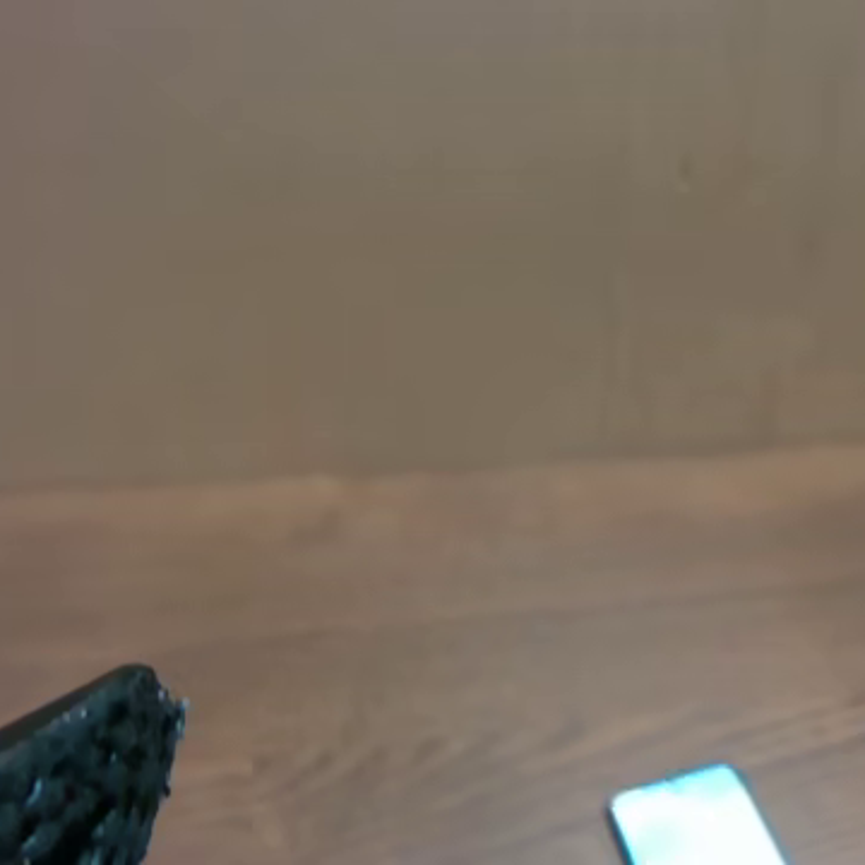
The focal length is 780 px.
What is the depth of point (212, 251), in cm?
52.6
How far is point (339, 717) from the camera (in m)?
0.454
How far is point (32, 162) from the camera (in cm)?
47.8
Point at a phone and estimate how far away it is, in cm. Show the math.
Pixel: (685, 818)
Edges: (611, 814), (758, 814)
Apparent span = 758 − 611 = 147 px
Actual span ≈ 7.6 cm
Distance = focal length × actual span / apparent span = 780 × 7.6 / 147 = 40.3 cm
